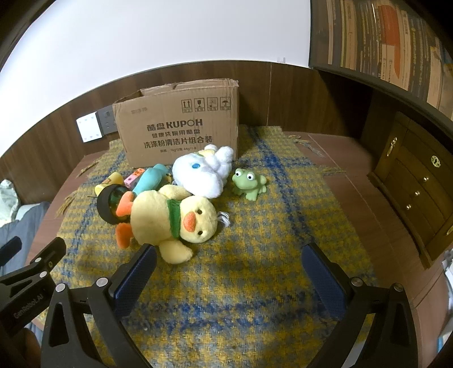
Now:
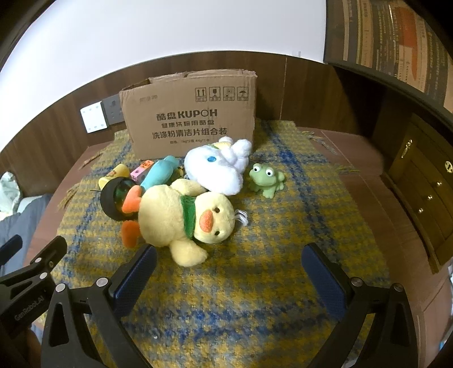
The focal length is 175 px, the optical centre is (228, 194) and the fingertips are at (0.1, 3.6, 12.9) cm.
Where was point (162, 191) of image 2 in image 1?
[151, 196]
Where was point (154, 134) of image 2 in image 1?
[146, 143]
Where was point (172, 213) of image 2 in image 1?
[160, 215]
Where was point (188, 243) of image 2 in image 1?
[175, 243]
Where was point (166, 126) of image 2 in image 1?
[156, 136]
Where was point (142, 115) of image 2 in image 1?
[134, 126]
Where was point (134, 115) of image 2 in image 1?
[127, 126]
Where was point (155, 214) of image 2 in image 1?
[145, 217]
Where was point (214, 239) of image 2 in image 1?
[197, 239]
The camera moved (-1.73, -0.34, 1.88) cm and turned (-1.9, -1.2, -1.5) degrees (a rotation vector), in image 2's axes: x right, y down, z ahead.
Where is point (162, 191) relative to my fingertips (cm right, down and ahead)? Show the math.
In image 1: (151, 196)
Lens distortion: small
Without the rotation = (151, 196) rotated by (1.9, 1.2, 1.5) degrees = (155, 188)
Shift in x = 155 - 162 = -7 px, too small to triangulate
Depth ~ 17.3 cm
Right of the camera ~ -6.9 cm
Down from the camera ~ -0.3 cm
From the fingertips = (right, down, depth) - fingertips = (-6.9, -0.3, 17.3) - (0.1, 3.6, 12.9) = (-7.0, -3.9, 4.4) cm
Between the fingers? no
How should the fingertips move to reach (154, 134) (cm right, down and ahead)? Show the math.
In image 1: (146, 143)
Lens distortion: too large to triangulate
Depth ~ 28.0 cm
Right of the camera ~ -13.2 cm
Down from the camera ~ -10.7 cm
From the fingertips = (right, down, depth) - fingertips = (-13.2, -10.7, 28.0) - (0.1, 3.6, 12.9) = (-13.3, -14.3, 15.1) cm
Between the fingers? no
